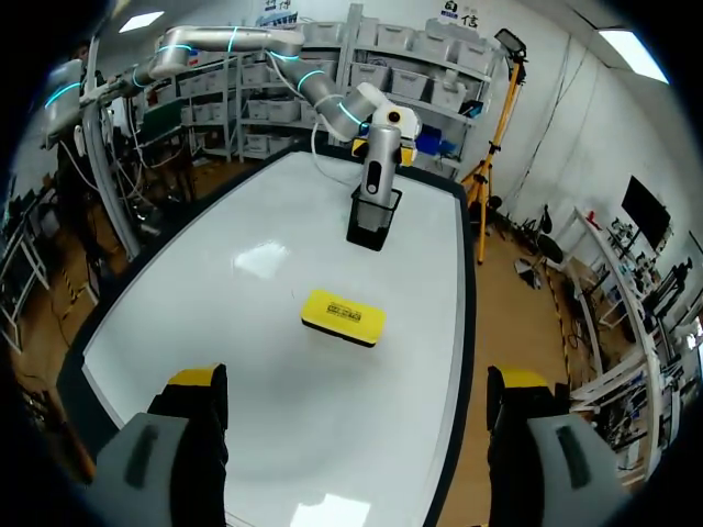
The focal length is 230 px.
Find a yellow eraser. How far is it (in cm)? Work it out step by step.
Position in the image: (357, 323)
Edge pixels: (304, 305), (382, 331)
Size in pixels = √((382 − 304)² + (331 − 305)²) = 82 px
Physical size ≈ 10.8 cm
Distance = focal length × physical size / size in pixels = 230 × 10.8 / 82 = 30.3 cm
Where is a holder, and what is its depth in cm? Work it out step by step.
Position in the image: (369, 238)
Edge pixels: (351, 208), (391, 222)
Size in pixels = √((391 − 351)² + (222 − 208)²) = 42 px
Physical size ≈ 7.3 cm
Distance = focal length × physical size / size in pixels = 230 × 7.3 / 42 = 40.0 cm
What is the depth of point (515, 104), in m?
1.434
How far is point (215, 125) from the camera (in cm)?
213.3
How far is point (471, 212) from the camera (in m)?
1.922
